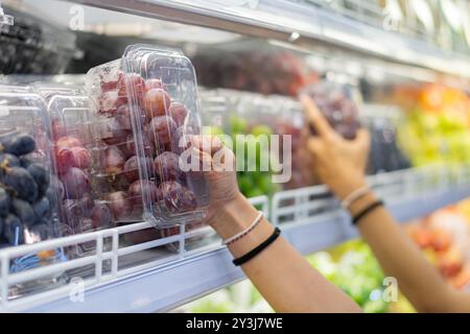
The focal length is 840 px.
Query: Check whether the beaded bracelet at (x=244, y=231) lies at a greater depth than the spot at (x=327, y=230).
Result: no
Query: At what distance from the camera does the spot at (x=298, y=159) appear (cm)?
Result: Roughly 125.4 centimetres.
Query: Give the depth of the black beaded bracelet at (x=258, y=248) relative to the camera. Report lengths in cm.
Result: The black beaded bracelet at (x=258, y=248) sits about 89.5 centimetres away.
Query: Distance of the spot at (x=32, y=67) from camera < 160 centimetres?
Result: yes
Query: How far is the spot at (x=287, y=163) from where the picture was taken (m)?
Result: Depth: 1.209 metres.
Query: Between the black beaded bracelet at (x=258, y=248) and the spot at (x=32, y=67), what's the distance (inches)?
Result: Estimated: 15.0 inches.
